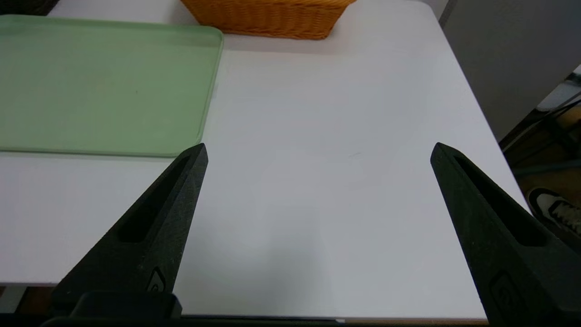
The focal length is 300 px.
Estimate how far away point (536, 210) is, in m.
1.096
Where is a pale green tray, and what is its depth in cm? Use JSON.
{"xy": [107, 81], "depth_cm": 41.9}
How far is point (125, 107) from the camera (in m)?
0.395
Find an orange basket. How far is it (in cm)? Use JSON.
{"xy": [275, 18], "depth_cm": 46.9}
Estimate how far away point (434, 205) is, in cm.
34.4
